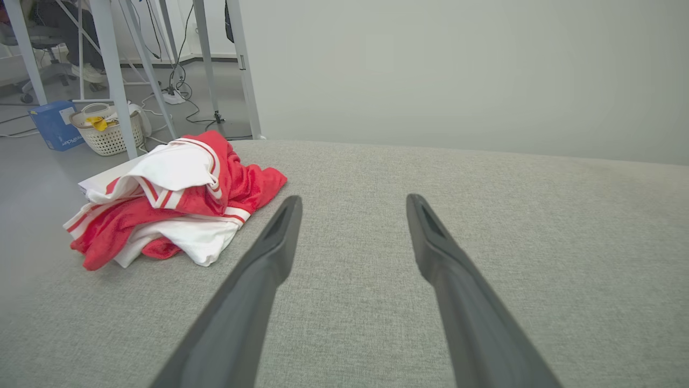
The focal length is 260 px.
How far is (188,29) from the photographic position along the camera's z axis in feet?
7.234

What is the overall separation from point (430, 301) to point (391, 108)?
19.31 inches

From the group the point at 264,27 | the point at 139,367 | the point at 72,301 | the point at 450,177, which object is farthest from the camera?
the point at 264,27

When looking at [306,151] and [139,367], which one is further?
[306,151]

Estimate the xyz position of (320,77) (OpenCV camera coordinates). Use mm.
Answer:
(-53, -248, 600)

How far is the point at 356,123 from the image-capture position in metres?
0.647

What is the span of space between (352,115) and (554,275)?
20.10 inches

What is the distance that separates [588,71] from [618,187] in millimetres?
305

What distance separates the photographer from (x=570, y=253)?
241 millimetres

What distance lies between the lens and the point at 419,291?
0.212 meters

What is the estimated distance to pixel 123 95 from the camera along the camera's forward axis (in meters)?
0.812

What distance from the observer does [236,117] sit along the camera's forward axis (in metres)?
1.381

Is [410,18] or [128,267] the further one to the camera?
[410,18]

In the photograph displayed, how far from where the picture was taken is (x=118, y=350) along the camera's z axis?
0.176 metres

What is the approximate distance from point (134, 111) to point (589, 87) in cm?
149.3

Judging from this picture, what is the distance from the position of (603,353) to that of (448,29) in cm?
54.0

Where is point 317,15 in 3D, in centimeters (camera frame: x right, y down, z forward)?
(-5.2, -34.9, 53.0)

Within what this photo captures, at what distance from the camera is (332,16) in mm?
527

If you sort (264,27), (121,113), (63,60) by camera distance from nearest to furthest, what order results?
(264,27)
(121,113)
(63,60)

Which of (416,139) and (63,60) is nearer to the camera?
(416,139)

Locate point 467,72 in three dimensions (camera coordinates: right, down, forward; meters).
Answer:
(0.258, -0.237, 0.541)

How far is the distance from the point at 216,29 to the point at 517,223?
108.09 inches

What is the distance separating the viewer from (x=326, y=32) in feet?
1.788
